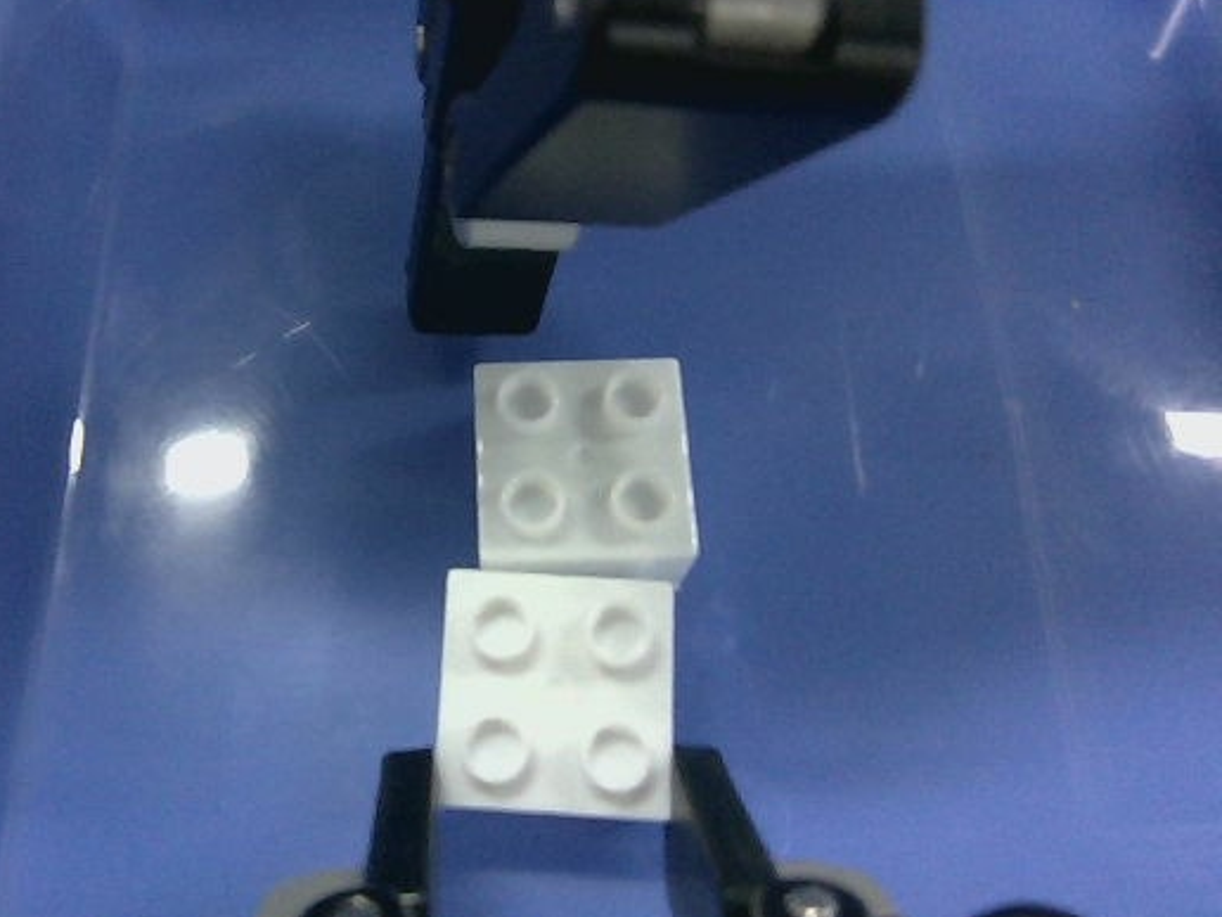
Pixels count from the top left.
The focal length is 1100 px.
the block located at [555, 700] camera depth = 5.9 inches.
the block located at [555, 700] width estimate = 1.2 inches.
